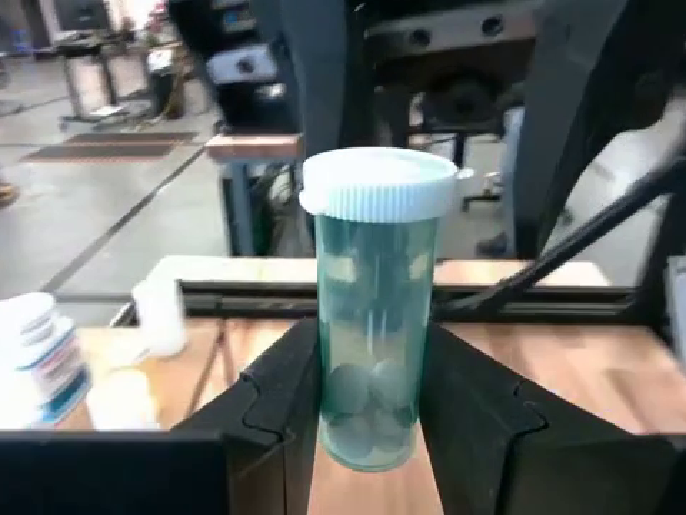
Question: How far is the spot at (606, 368) from me, looking through this camera? Give it in meters. Roughly is fine.
Answer: 0.58 m.

Question: What is the depth value of the spot at (3, 29)? Give it in meters. Roughly is fine.
Answer: The spot at (3, 29) sits about 5.10 m away.

Question: Tell me the distance from the viewpoint to the spot at (588, 391). Give it in meters. Roughly is fine.
Answer: Close to 0.54 m.

Question: how far apart the spot at (588, 391) and the spot at (286, 176)
Give it in meters. Roughly is fine.
Answer: Close to 2.36 m.

Question: In this image, which is closer: the spot at (395, 35) or the spot at (286, 176)?
Answer: The spot at (395, 35).

Question: What's the distance from my viewpoint to the spot at (362, 293)? Give it in meters. Roughly is fine.
Answer: About 0.08 m.

